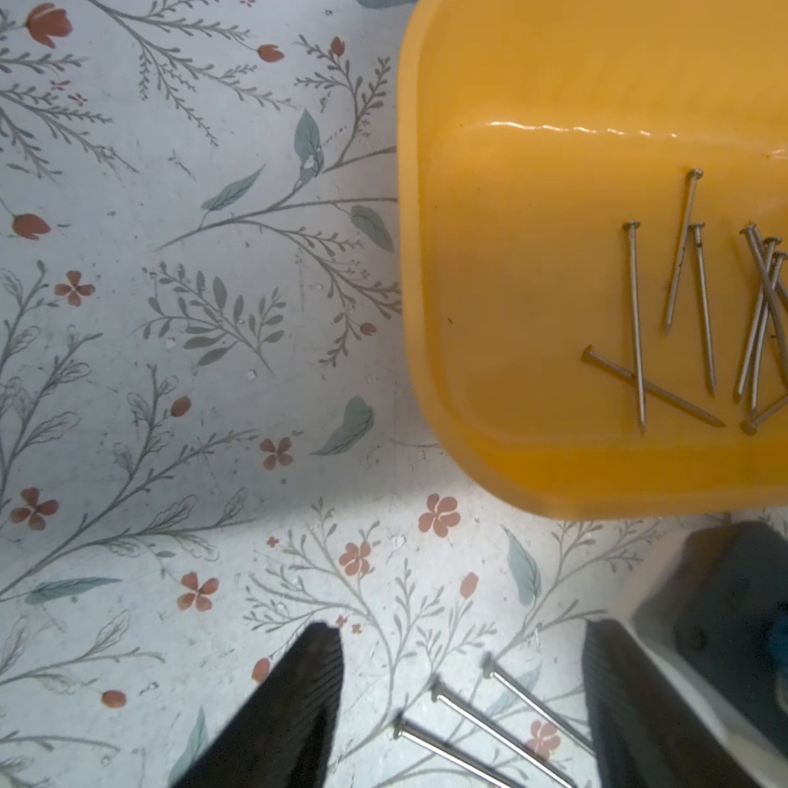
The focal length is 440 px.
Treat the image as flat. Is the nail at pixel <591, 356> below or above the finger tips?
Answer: above
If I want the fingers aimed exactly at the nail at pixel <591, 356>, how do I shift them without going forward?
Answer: 5.8 centimetres to the right; 1.5 centimetres up
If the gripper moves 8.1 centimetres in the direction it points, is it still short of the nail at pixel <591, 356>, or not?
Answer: yes
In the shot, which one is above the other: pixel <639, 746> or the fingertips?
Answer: the fingertips
